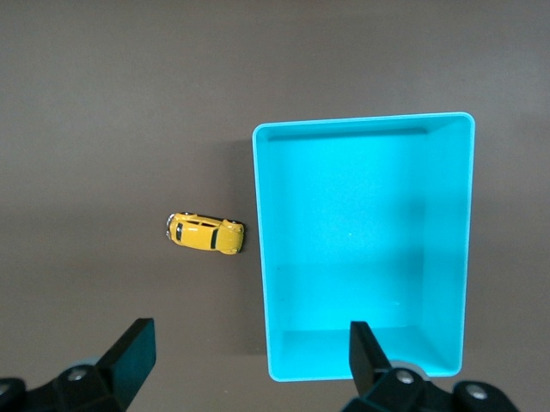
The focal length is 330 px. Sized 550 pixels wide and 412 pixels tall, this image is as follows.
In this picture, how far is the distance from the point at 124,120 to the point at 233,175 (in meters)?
0.17

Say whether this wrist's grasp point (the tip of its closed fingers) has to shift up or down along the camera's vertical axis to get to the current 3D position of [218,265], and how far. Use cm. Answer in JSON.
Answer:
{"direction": "down", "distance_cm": 2.8}

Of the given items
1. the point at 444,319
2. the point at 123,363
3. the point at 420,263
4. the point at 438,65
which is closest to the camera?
the point at 123,363

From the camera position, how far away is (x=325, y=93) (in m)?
0.45

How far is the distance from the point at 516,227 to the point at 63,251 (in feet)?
2.21

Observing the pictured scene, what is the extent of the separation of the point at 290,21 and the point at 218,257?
1.136ft

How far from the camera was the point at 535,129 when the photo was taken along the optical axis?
453 mm

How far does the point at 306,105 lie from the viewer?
458mm

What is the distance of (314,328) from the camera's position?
511 millimetres

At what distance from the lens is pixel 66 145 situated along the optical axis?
476 millimetres

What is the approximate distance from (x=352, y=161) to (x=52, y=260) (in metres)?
0.47

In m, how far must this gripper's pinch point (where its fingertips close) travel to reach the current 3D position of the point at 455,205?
0.32

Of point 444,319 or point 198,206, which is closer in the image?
point 444,319

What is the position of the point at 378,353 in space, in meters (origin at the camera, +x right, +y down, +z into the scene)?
(0.036, 0.053, 0.119)

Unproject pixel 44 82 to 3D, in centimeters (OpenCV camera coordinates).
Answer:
(-32.7, -17.5, 46.2)

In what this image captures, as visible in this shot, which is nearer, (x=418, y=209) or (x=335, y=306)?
(x=418, y=209)

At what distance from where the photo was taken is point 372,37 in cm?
44.1

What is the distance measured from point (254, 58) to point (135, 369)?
417mm

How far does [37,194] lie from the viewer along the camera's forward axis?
0.49 metres

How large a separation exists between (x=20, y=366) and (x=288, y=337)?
1.447 feet

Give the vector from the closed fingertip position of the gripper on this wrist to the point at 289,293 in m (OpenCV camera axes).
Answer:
(0.029, 0.072, 0.340)

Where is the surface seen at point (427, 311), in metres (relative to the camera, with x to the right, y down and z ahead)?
(0.213, 0.147, 0.468)

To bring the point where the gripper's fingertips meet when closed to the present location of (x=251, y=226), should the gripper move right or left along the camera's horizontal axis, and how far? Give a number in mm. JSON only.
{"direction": "left", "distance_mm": 27}

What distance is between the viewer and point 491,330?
1.651ft

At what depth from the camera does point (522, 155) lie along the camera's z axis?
1.509 ft

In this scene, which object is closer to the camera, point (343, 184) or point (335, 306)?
point (343, 184)

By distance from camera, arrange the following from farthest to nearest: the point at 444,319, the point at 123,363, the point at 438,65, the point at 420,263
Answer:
the point at 420,263 → the point at 438,65 → the point at 444,319 → the point at 123,363
